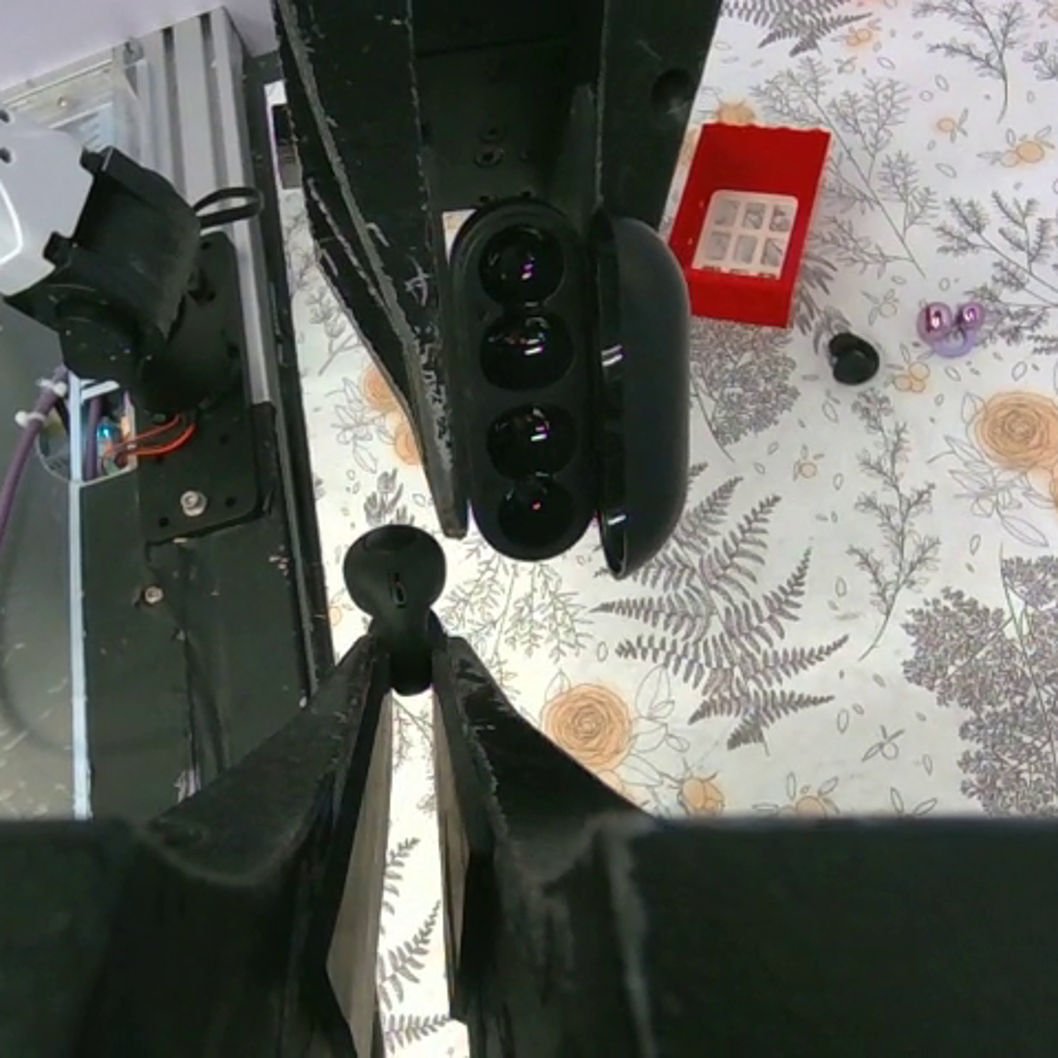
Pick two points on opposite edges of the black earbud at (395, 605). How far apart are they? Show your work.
True size: about 2.6 cm
Opposite edges: (395, 525), (395, 691)
Apparent size = 691 - 525 = 166 px
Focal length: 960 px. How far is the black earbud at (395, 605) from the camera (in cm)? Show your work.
Distance = focal length * true size / apparent size = 960 * 2.6 / 166 = 15.0 cm
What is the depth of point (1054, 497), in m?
0.412
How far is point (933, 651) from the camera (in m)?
0.404
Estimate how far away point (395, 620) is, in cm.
13.9
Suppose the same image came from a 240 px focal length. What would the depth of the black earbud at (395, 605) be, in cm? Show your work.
Distance = focal length * true size / apparent size = 240 * 2.6 / 166 = 3.8 cm
